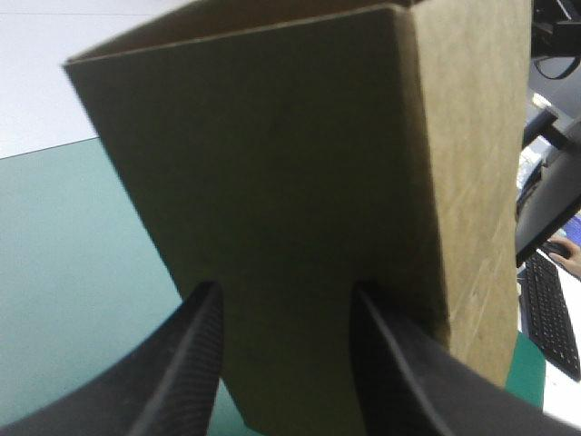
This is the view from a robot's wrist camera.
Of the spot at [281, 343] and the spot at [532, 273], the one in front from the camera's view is the spot at [281, 343].
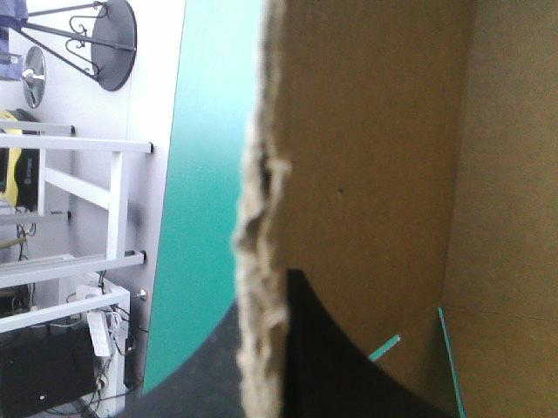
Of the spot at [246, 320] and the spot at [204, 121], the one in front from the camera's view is the spot at [246, 320].
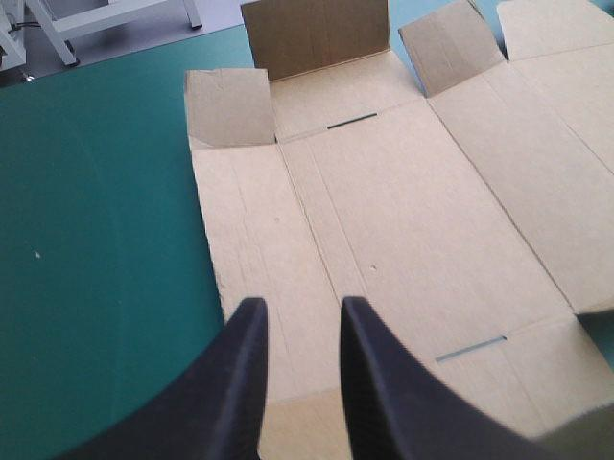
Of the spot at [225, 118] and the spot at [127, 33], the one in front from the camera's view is the spot at [225, 118].
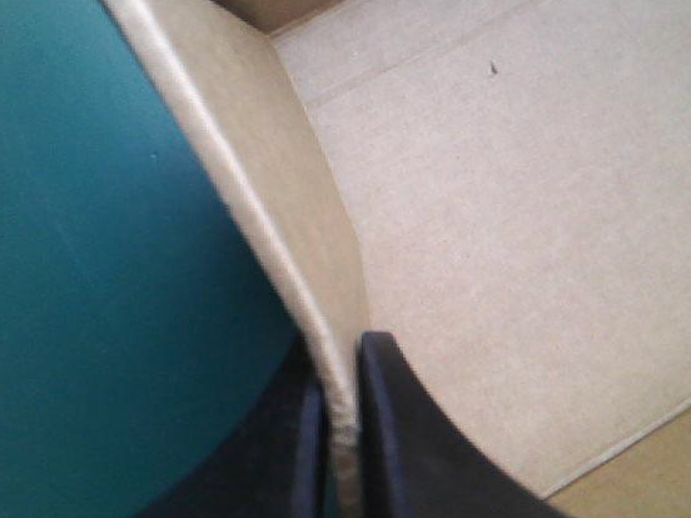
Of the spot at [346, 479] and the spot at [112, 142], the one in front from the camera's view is the spot at [346, 479].
